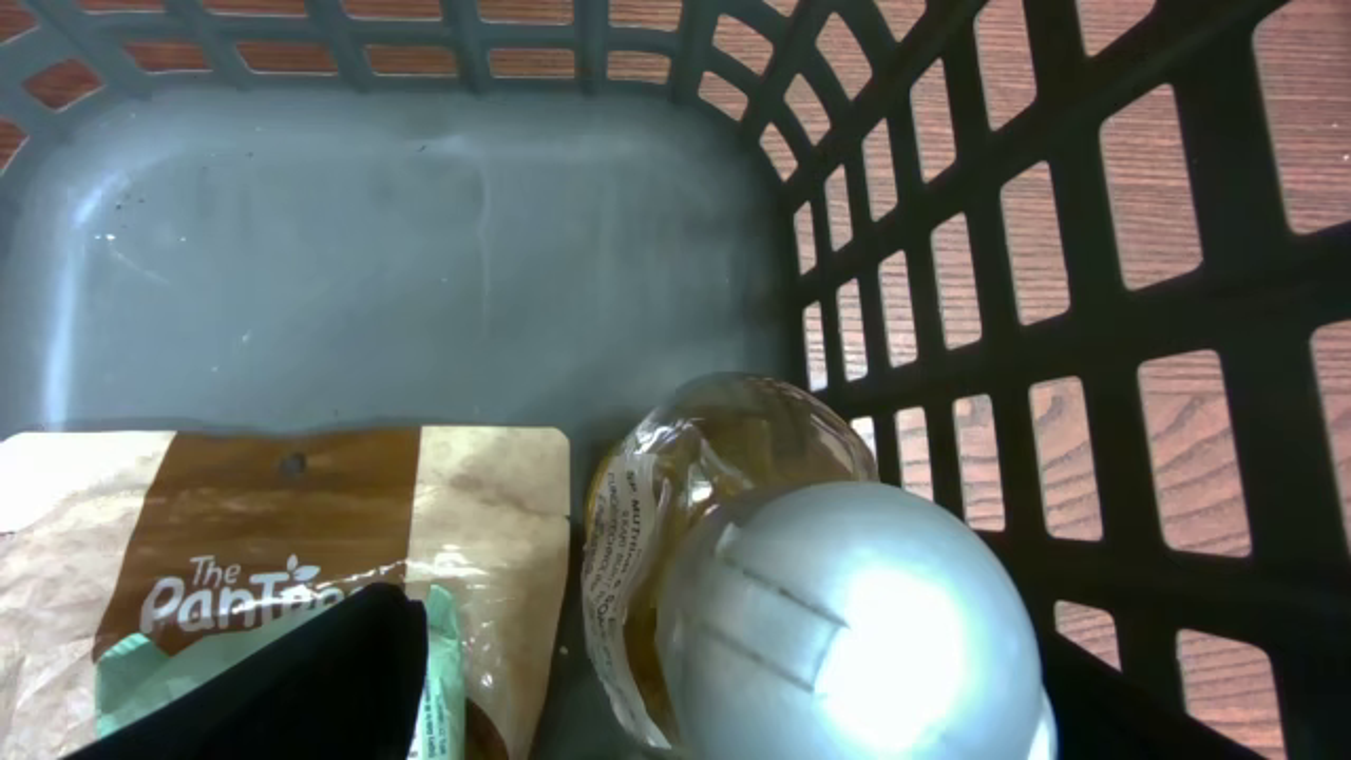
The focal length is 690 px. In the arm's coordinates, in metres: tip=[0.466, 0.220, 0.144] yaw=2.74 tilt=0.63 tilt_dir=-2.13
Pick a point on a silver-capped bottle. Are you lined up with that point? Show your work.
Silver-capped bottle: at (803, 571)
Going straight down, the gripper lands at: (671, 624)
Error right in the image ≈ 0.007 m
Error up in the image ≈ 0.012 m
Image right, in the arm's axes = (cos(yaw), sin(yaw)) = (cos(2.74), sin(2.74)) = (-0.920, 0.391)
Image up, in the arm's axes = (-sin(yaw), cos(yaw)) = (-0.391, -0.920)
Move = error right × image right + error up × image up = 0.007 × (-0.920, 0.391) + 0.012 × (-0.391, -0.920) = (-0.011, -0.008) m
Target = tip + move = (0.466, 0.220) + (-0.011, -0.008) = (0.455, 0.212) m
Length of the move = √((-0.011)² + (-0.008)²) = 0.014 m
Lined up (within 0.02 m)? 0.014 < 0.02, so yes
